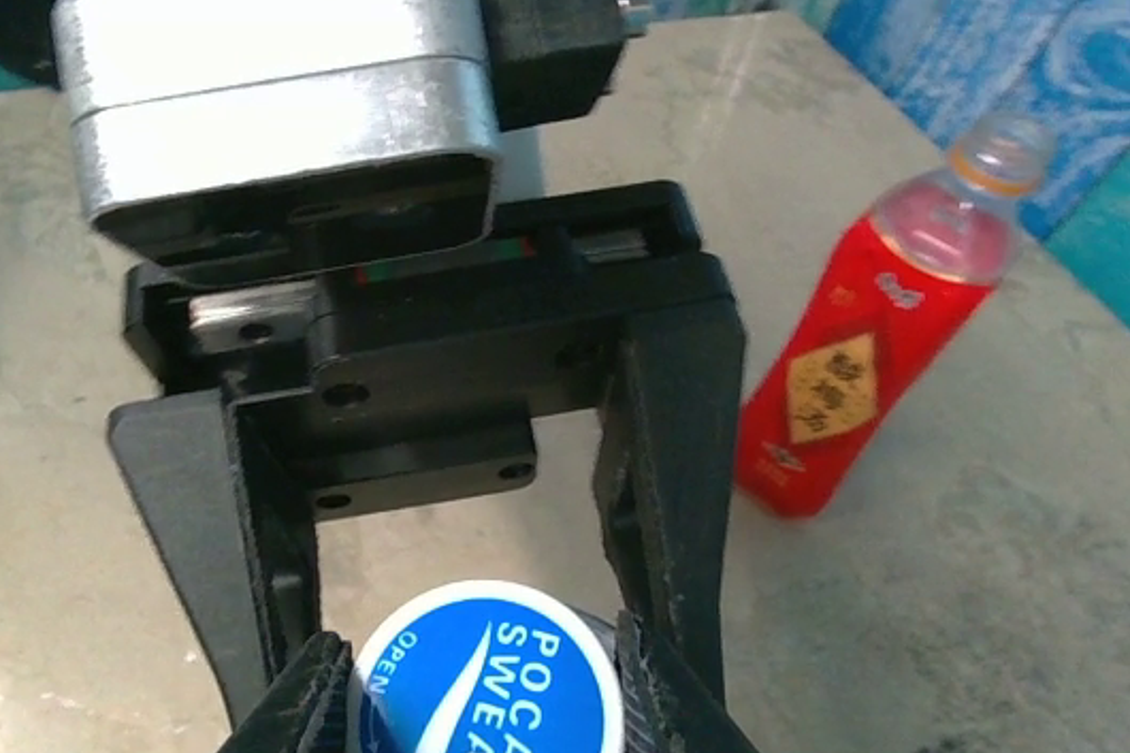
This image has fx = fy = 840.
If a vertical line is drawn on the image halfway between the red bottle at pixel [926, 254] and the blue-topped white cap at pixel [512, 681], is the blue-topped white cap at pixel [512, 681] to its right or left? left
If a gradient fades the image to black at its bottom edge, which of the blue-topped white cap at pixel [512, 681] or the red bottle at pixel [926, 254] would be dimmed more? the blue-topped white cap
As the camera sees it, on which side, right or left, is the red bottle at pixel [926, 254] free to be touched without a sideways swipe also catching the blue-topped white cap at pixel [512, 681]? right
If you slide a sheet of paper up over the printed photo from its bottom edge, which of the red bottle at pixel [926, 254] or the blue-topped white cap at pixel [512, 681] gets hidden first? the blue-topped white cap
Suppose a cable pulls the blue-topped white cap at pixel [512, 681] and the red bottle at pixel [926, 254] toward the lens at the same speed. Does the blue-topped white cap at pixel [512, 681] arrive first? yes
